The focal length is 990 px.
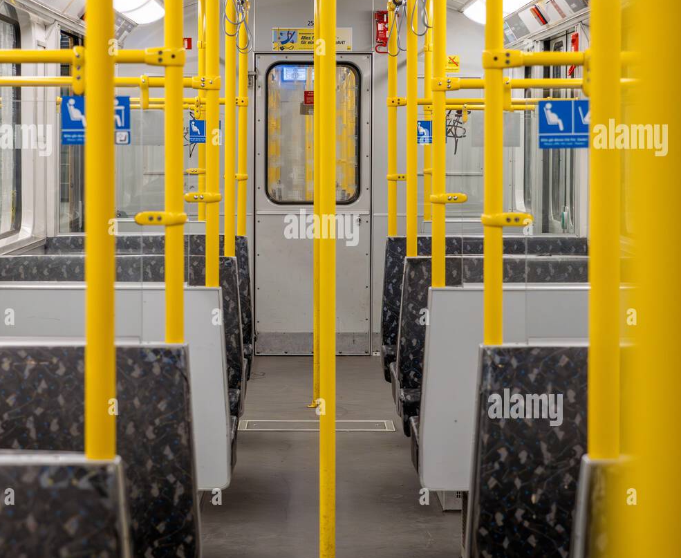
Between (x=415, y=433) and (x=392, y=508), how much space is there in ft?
1.20

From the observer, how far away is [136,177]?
131 inches

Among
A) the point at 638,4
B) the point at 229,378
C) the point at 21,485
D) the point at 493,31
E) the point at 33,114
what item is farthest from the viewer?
the point at 229,378

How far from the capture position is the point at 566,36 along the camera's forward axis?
281 inches

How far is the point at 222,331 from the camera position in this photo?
4078 millimetres

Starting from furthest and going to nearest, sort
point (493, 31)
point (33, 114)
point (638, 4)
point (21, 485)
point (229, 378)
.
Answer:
point (229, 378)
point (33, 114)
point (493, 31)
point (21, 485)
point (638, 4)

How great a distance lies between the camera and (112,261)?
1804 mm

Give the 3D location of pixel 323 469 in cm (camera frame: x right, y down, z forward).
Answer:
(-5, 56, 292)

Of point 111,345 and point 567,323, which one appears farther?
point 567,323

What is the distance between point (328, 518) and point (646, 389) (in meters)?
2.30

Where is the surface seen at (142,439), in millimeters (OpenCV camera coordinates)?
(-581, 471, 2901)

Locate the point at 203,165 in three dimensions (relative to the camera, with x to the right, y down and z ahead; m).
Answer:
(-1.00, -0.82, 7.15)

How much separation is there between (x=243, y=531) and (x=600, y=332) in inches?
109

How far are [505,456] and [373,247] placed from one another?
5.58 metres

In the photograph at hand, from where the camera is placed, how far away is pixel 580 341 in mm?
2954

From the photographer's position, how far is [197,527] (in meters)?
2.91

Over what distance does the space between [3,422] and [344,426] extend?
3387mm

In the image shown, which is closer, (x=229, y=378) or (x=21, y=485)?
(x=21, y=485)

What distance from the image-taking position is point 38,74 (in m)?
6.19

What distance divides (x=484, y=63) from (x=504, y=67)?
82 mm

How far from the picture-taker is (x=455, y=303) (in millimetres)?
4052

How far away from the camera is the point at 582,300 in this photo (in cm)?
310

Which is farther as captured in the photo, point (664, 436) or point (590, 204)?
point (590, 204)
